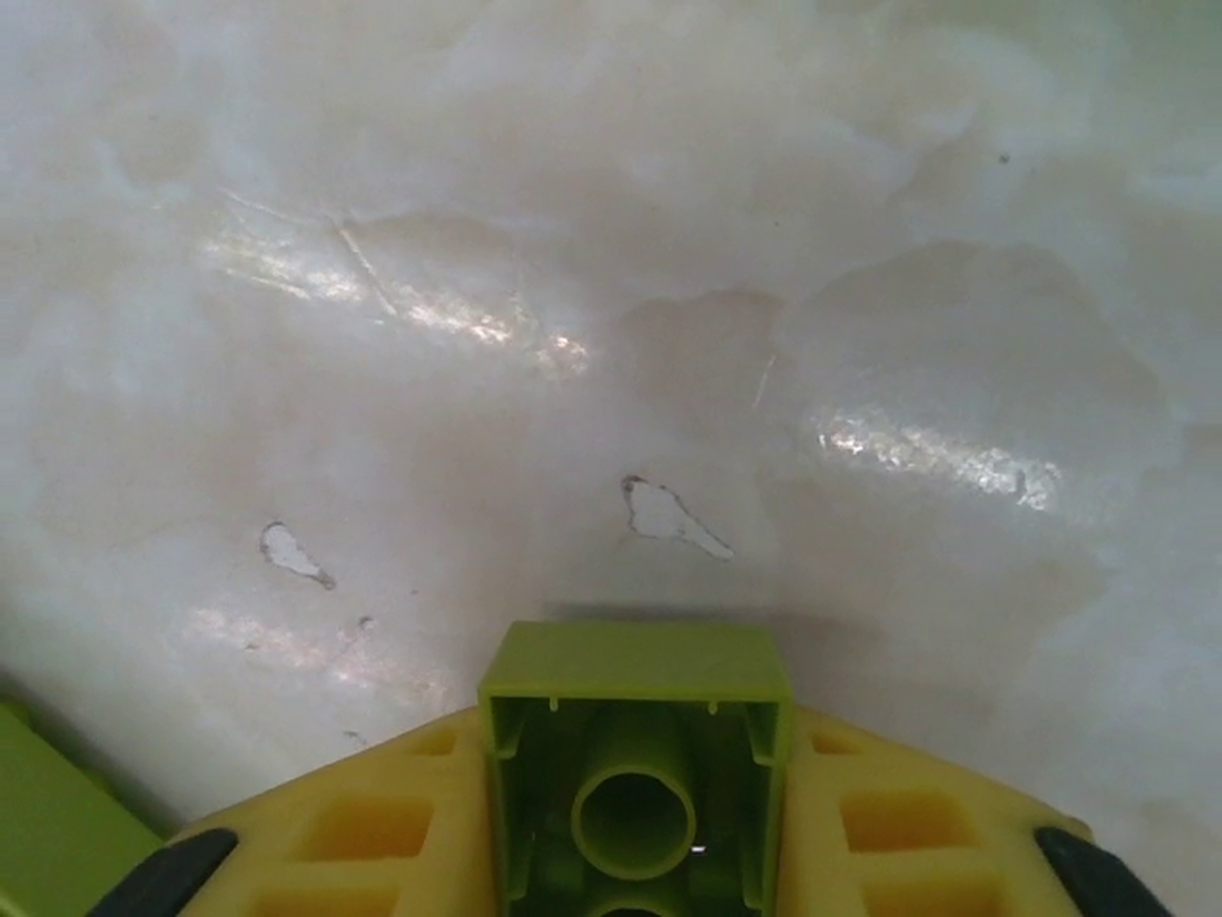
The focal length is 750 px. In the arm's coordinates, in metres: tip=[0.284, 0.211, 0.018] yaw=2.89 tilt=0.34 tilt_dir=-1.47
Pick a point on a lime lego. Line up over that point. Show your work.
Lime lego: pixel (636, 673)
Going straight down, the gripper lands at: (616, 750)
Error right in the image: about 0.004 m
Error up in the image: about 0.014 m
Image right, in the arm's axes = (cos(yaw), sin(yaw)) = (cos(2.89), sin(2.89)) = (-0.969, 0.249)
Image up, in the arm's axes = (-sin(yaw), cos(yaw)) = (-0.249, -0.969)
Move = error right * image right + error up * image up = 0.004 * (-0.969, 0.249) + 0.014 * (-0.249, -0.969) = (-0.007, -0.013) m
Goal = tip + move = (0.284, 0.211) + (-0.007, -0.013) = (0.277, 0.198) m
Distance to move = sqrt((-0.007)^2 + (-0.013)^2) = 0.015 m
Lined up already (within 0.02 m)? 0.015 < 0.02, so yes
